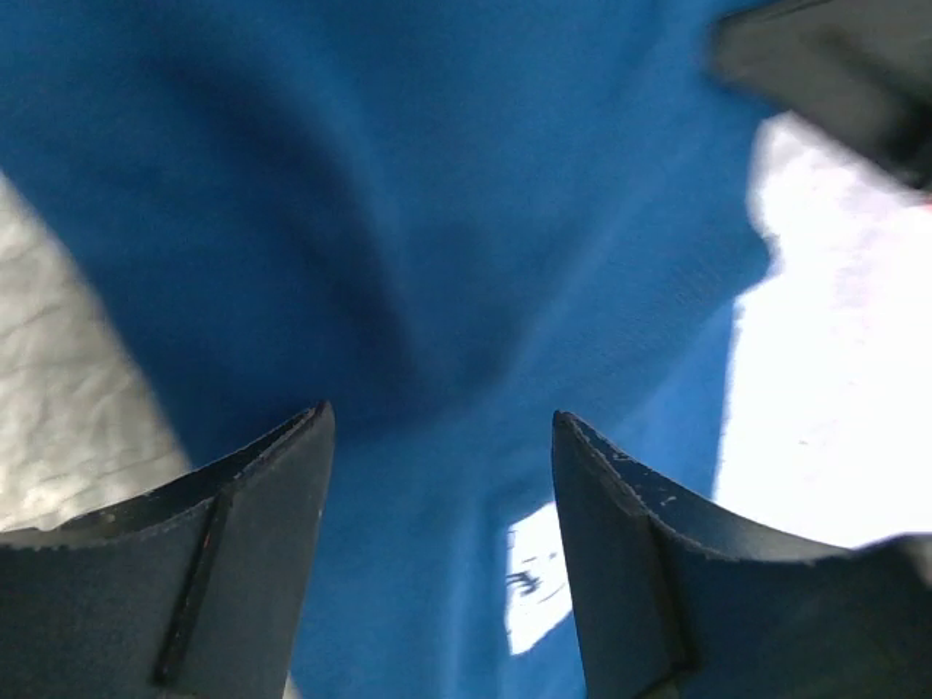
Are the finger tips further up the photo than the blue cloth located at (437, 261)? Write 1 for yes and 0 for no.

0.

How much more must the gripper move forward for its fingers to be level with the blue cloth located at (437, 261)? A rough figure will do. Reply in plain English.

Approx. 35 millimeters.

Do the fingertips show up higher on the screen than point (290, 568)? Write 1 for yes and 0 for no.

1.

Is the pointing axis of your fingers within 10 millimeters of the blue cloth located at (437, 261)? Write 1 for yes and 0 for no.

0

